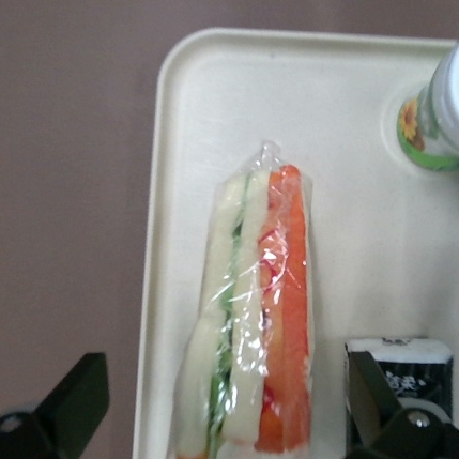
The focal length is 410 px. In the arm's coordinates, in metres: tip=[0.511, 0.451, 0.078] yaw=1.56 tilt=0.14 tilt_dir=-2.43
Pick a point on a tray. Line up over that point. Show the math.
Tray: at (179, 172)
Where the gripper would land: (232, 355)
Gap right in the image ≈ -0.044 m
Gap up in the image ≈ 0.077 m
Image right, in the arm's axes = (cos(yaw), sin(yaw)) = (cos(1.56), sin(1.56)) = (0.011, 1.000)
Image up, in the arm's axes = (-sin(yaw), cos(yaw)) = (-1.000, 0.011)
Move = gap right * image right + gap up * image up = -0.044 * (0.011, 1.000) + 0.077 * (-1.000, 0.011) = (-0.077, -0.043) m
Goal = tip + move = (0.511, 0.451) + (-0.077, -0.043) = (0.434, 0.408) m
Distance to move = sqrt((-0.077)^2 + (-0.043)^2) = 0.088 m
Already lined up (within 0.02 m)? 0.088 >= 0.02, so no
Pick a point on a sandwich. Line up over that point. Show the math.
Sandwich: at (250, 316)
Where the gripper would land: (232, 355)
Gap right in the image ≈ 0.006 m
Gap up in the image ≈ 0.012 m
Image right, in the arm's axes = (cos(yaw), sin(yaw)) = (cos(1.56), sin(1.56)) = (0.011, 1.000)
Image up, in the arm's axes = (-sin(yaw), cos(yaw)) = (-1.000, 0.011)
Move = gap right * image right + gap up * image up = 0.006 * (0.011, 1.000) + 0.012 * (-1.000, 0.011) = (-0.012, 0.006) m
Goal = tip + move = (0.511, 0.451) + (-0.012, 0.006) = (0.499, 0.457) m
Distance to move = sqrt((-0.012)^2 + 0.006^2) = 0.013 m
Already lined up (within 0.02 m)? 0.013 < 0.02, so yes
